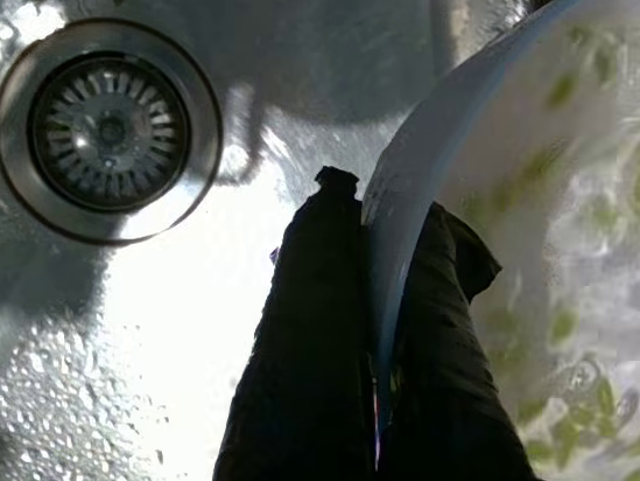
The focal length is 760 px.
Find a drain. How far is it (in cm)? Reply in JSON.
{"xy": [107, 113], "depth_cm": 38.4}
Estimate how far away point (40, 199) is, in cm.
38.7
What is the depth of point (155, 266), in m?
0.405
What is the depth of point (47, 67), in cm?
37.1
